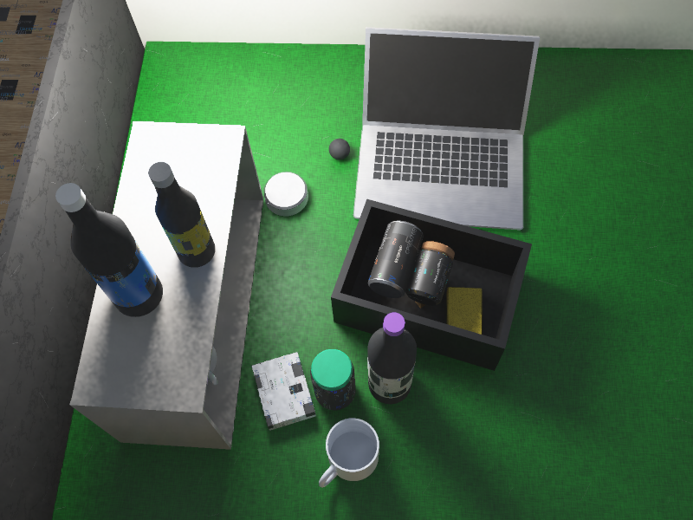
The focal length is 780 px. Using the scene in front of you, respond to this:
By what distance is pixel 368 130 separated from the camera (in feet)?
5.194

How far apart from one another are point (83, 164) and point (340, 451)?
69.3 centimetres

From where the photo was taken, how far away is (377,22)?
163.2 cm

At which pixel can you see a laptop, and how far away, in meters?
[446,125], 1.571 meters

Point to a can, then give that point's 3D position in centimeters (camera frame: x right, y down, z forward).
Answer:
(286,193), at (-11.6, -12.8, 149.8)

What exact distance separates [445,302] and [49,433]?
2.376 ft

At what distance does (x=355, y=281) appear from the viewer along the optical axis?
145.0 centimetres

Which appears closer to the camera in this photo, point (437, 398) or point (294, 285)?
point (437, 398)

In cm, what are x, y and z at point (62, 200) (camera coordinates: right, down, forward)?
(-33.2, -6.9, 90.7)

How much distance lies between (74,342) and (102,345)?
0.284 meters

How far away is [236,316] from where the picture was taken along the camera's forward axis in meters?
1.423

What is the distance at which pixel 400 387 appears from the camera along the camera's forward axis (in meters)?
1.270

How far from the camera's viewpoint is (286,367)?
1354mm

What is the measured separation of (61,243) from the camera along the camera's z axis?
4.369ft

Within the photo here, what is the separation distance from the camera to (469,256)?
1.431m

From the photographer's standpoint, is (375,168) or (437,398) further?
(375,168)

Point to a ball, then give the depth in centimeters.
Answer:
(339,149), 153.3 centimeters

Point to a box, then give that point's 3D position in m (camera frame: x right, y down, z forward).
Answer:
[283, 391], at (-0.108, 0.226, 1.336)

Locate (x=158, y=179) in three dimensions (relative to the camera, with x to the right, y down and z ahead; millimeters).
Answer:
(-242, -103, 998)

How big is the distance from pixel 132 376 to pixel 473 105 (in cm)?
84.5

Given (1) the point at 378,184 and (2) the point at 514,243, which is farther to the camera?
(1) the point at 378,184
